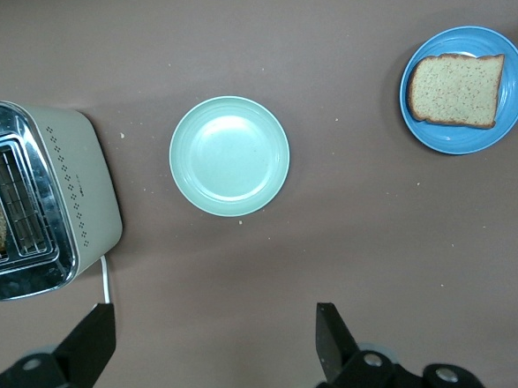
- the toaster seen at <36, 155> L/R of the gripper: left
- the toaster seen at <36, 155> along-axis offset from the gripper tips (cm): 25.6
